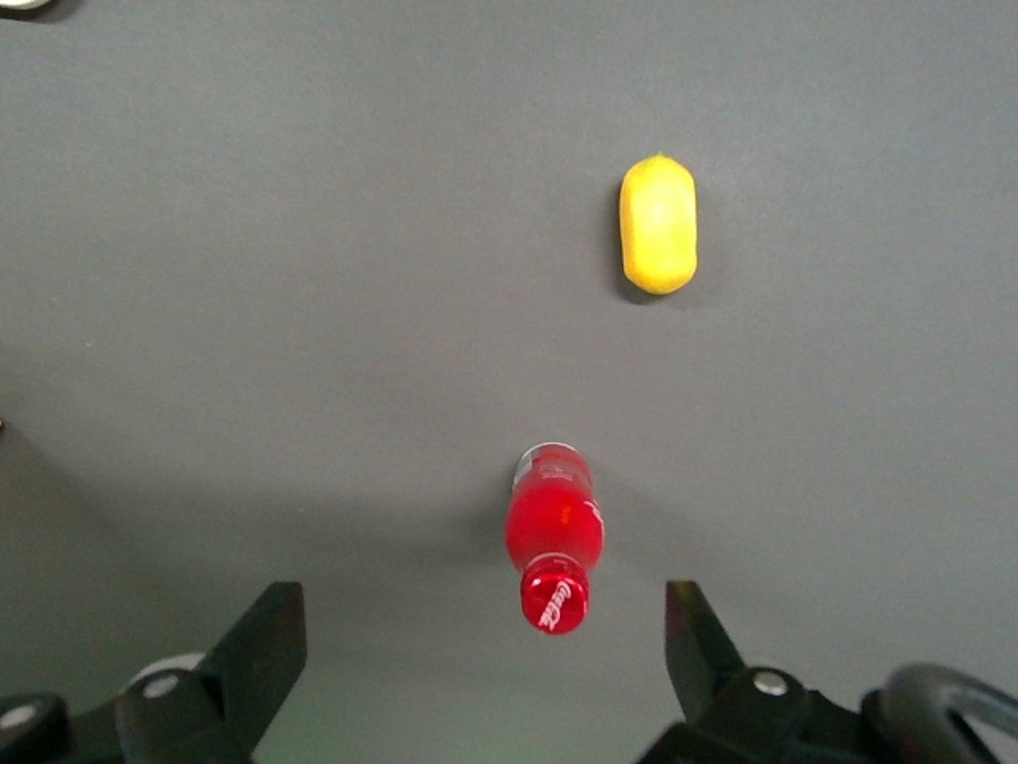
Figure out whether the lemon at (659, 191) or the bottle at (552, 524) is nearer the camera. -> the bottle
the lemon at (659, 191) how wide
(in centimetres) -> 4.4 centimetres
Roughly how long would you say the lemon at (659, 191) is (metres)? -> 0.082 metres
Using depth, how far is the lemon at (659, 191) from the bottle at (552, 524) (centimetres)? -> 20.5 centimetres
